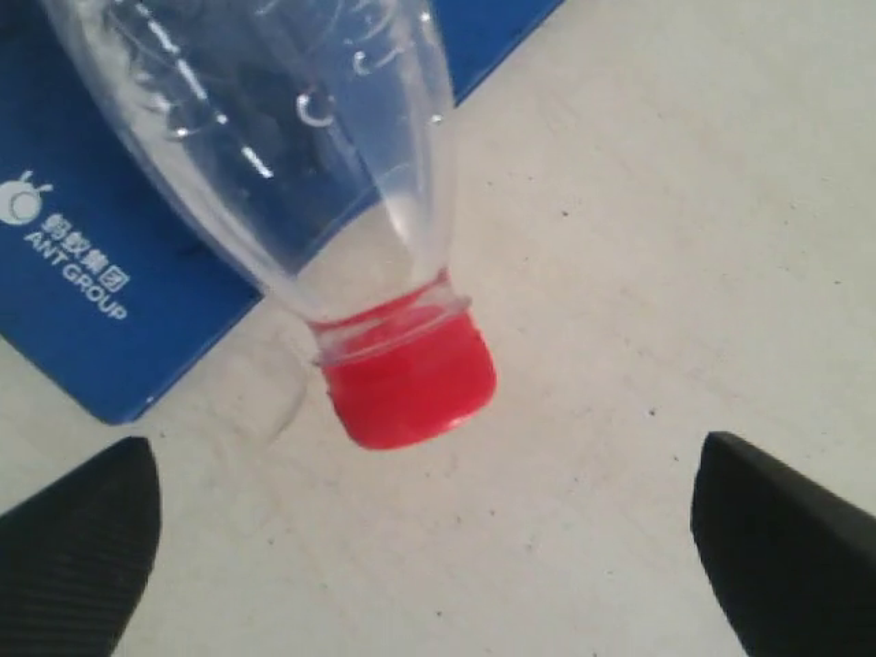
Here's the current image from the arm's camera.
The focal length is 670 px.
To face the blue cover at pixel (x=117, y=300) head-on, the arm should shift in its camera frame up.
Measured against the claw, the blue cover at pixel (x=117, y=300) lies left.
